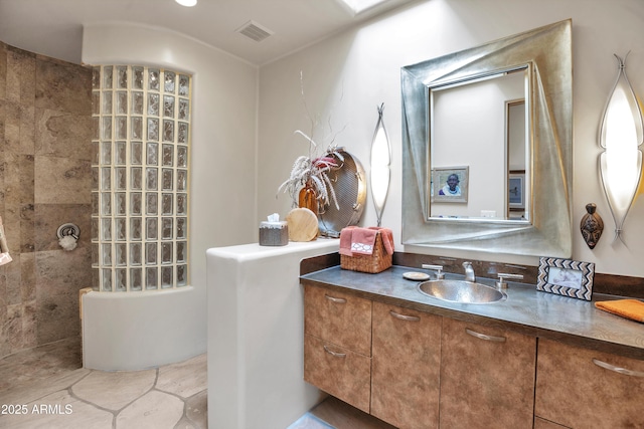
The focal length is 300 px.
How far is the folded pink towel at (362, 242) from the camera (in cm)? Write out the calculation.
Endpoints: (365, 228), (361, 254)
Physical size ≈ 16.4 cm
Size in pixels = √((365 - 361)² + (254 - 228)²) = 26 px
Depth = focal length · physical size / size in pixels = 300 · 16.4 / 26 = 189.2 cm
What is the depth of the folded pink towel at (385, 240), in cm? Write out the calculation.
Endpoints: (373, 226), (391, 254)
Physical size ≈ 21.6 cm
Size in pixels = √((391 - 373)² + (254 - 226)²) = 33 px
Depth = focal length · physical size / size in pixels = 300 · 21.6 / 33 = 196.4 cm
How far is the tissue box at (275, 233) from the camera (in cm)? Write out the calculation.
Endpoints: (258, 233), (288, 233)
Physical size ≈ 17.4 cm
Size in pixels = 288 - 258 = 30 px
Depth = focal length · physical size / size in pixels = 300 · 17.4 / 30 = 174.0 cm
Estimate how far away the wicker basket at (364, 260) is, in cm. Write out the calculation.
Endpoints: (340, 252), (393, 251)
Physical size ≈ 33.8 cm
Size in pixels = √((393 - 340)² + (252 - 251)²) = 53 px
Depth = focal length · physical size / size in pixels = 300 · 33.8 / 53 = 191.3 cm
